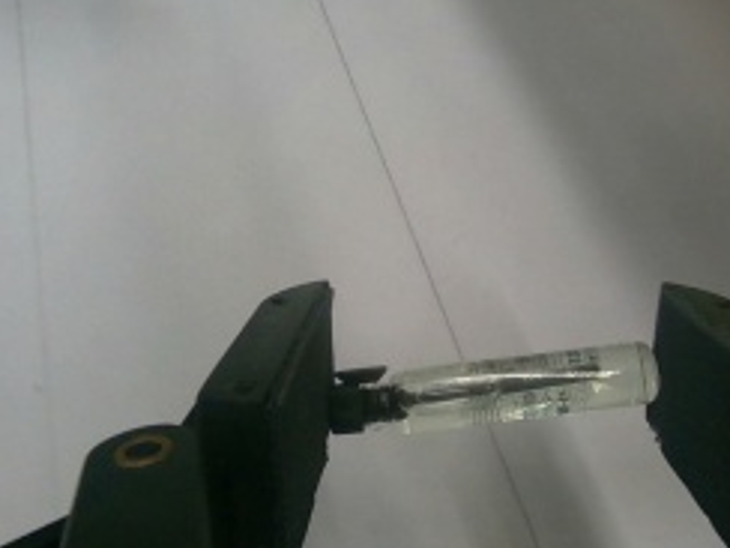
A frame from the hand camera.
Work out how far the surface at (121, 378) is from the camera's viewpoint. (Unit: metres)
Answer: About 0.156m
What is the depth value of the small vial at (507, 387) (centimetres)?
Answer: About 8.2cm
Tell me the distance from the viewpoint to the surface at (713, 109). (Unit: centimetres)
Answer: About 17.4cm
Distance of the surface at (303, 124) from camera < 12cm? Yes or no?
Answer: No
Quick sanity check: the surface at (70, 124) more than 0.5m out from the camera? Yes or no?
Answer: No
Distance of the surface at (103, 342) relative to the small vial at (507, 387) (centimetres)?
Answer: About 11.2cm
